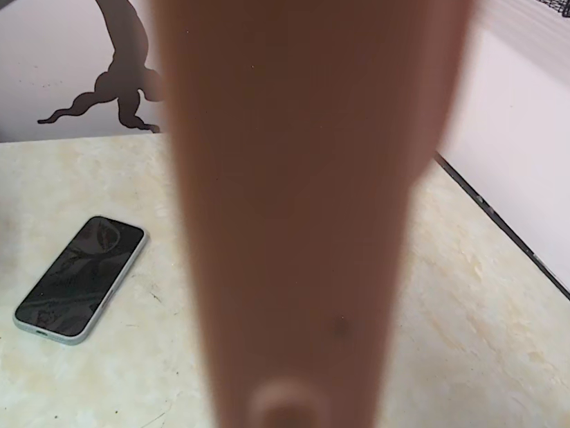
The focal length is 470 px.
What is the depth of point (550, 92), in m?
0.68
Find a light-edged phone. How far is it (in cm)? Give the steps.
Position in the image: (63, 304)
Endpoints: (42, 335), (120, 221)
Apparent size = sqrt((120 - 42)^2 + (335 - 221)^2) = 138 px
Physical size: about 14.3 cm
Depth = focal length * physical size / apparent size = 470 * 14.3 / 138 = 48.7 cm
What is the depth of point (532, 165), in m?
0.71
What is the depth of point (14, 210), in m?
0.56
